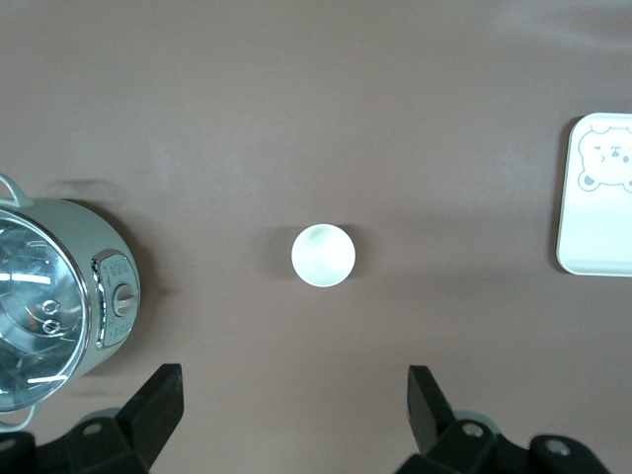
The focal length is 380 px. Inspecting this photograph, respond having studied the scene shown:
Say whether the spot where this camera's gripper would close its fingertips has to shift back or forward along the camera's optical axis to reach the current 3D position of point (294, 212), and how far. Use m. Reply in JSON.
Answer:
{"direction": "forward", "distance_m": 0.378}

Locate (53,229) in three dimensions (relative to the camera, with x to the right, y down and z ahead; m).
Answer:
(-0.298, -0.013, 0.426)

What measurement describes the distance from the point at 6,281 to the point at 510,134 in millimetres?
697

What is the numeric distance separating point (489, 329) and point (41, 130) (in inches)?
27.54

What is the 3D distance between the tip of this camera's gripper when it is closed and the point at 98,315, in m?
0.366

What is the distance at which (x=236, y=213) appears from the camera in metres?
0.544

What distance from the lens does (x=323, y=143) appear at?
530mm

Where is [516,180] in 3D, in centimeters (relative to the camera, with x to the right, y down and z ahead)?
(27.6, -8.5, 53.1)

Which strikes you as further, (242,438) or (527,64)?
(242,438)

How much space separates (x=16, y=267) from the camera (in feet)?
1.599

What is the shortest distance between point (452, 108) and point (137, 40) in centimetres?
44.0

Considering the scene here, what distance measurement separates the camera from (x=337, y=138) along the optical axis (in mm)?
529

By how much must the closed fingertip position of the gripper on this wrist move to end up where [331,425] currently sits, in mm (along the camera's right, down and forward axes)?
(29, 217, 413)

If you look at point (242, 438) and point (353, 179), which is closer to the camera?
point (353, 179)

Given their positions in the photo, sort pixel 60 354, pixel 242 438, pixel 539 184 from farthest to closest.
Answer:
1. pixel 242 438
2. pixel 539 184
3. pixel 60 354

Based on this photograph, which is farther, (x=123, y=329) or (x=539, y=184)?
(x=539, y=184)

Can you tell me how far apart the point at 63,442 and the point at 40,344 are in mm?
503

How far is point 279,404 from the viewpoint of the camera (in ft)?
1.888

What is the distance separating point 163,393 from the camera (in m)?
0.132

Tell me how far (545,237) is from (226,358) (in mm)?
494

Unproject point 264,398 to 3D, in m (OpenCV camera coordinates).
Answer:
(-0.083, 0.237, 0.575)

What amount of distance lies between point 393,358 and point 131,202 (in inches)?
17.38

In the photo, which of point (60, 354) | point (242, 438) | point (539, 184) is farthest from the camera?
point (242, 438)

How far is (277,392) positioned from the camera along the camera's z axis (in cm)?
57.3

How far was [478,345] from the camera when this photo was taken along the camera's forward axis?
560mm

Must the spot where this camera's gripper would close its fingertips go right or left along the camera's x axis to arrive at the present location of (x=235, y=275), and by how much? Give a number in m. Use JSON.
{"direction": "left", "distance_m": 0.111}

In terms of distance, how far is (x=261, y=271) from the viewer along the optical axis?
55.3 centimetres
